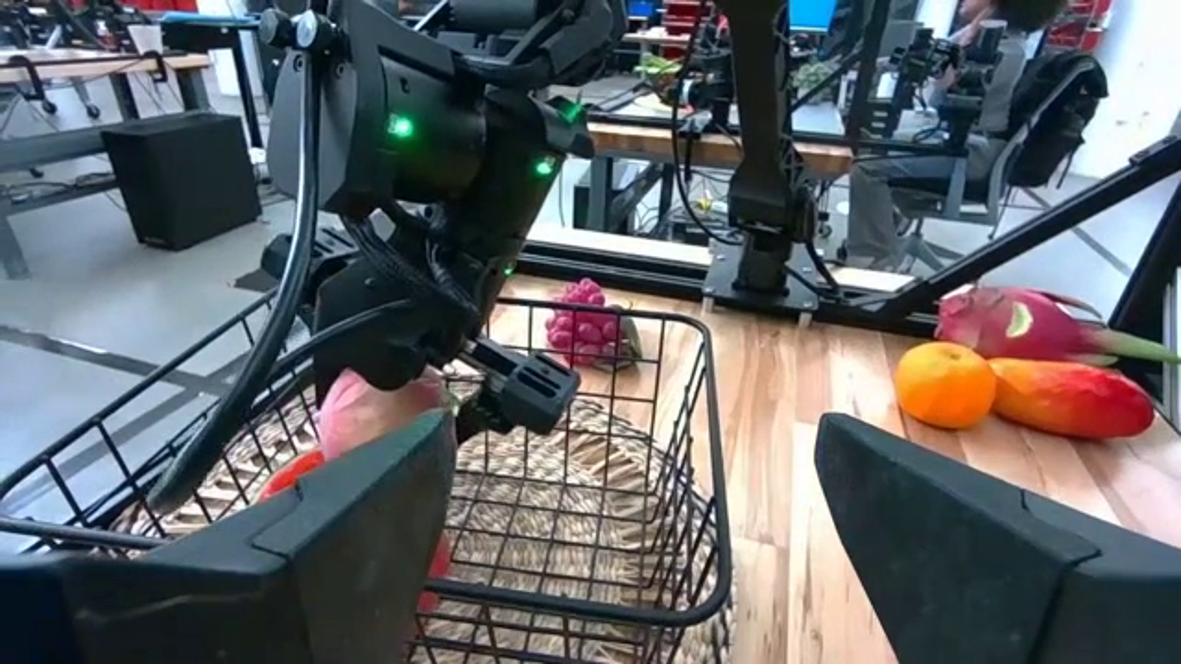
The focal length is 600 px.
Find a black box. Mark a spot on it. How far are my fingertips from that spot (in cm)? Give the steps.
Where the fingertips would meet: at (649, 441), depth ≈ 11.0 cm
Black box: at (181, 166), depth ≈ 283.4 cm
Forward = object depth - fingertip depth = 283.4 - 11.0 = 272.4 cm
Right of the fingertips ≈ -198.5 cm
Down from the fingertips ≈ -83.2 cm
Distance = √(forward² + right² + down²) = √(272.4² + (-198.5)² + (-83.2)²) = 347.2 cm
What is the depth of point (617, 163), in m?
1.88
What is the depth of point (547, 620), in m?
0.33
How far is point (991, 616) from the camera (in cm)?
6.7
